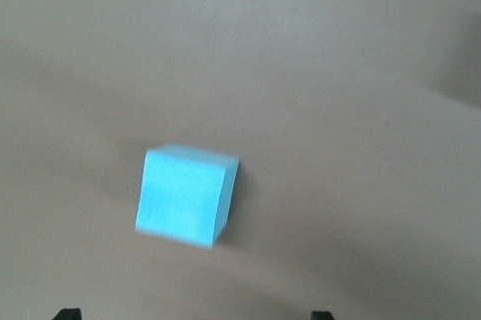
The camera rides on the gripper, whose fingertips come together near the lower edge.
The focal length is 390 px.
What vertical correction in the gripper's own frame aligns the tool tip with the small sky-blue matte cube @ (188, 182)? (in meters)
up 0.043 m
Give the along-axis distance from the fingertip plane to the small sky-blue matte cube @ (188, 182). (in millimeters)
roughly 122 mm
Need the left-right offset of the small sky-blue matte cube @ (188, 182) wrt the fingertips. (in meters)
left 0.015 m
